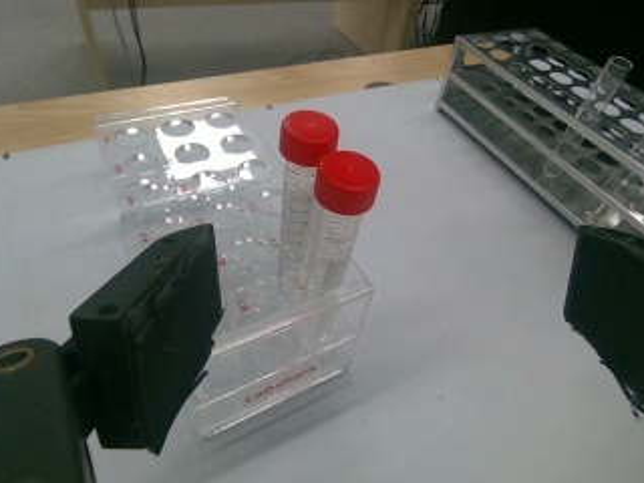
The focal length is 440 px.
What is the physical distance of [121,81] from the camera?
1566mm

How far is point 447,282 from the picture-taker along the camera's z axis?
0.28 meters

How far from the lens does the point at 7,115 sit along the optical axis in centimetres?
38.0

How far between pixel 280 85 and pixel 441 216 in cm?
24.4

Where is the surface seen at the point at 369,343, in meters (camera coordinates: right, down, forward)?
(0.027, 0.057, 0.243)

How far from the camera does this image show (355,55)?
6.614 feet

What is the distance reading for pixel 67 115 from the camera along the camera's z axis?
1.278 feet

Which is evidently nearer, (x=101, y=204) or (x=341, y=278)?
(x=341, y=278)

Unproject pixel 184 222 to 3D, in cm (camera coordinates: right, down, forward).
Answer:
(-6.1, -0.8, 19.7)

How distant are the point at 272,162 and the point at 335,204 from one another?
10.0cm

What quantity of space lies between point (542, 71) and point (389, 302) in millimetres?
236

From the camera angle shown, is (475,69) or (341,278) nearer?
(341,278)

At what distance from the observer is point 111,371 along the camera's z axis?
0.214ft

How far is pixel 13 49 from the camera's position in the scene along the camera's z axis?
5.717 ft

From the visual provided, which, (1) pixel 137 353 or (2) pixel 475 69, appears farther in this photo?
(2) pixel 475 69

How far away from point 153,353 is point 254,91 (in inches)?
16.51

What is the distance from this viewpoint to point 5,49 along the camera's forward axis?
5.696ft
